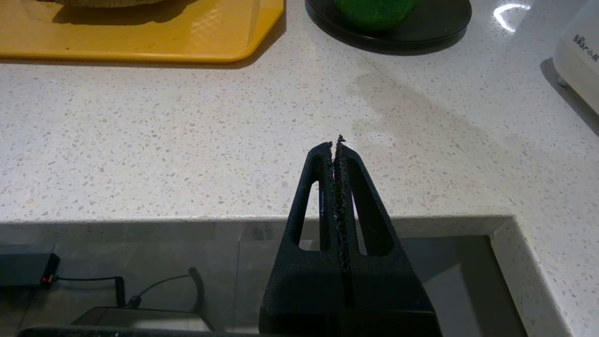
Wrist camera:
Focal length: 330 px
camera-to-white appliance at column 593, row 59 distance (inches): 11
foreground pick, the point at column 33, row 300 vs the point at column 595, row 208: point at column 595, row 208
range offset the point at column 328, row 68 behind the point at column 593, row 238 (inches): 4
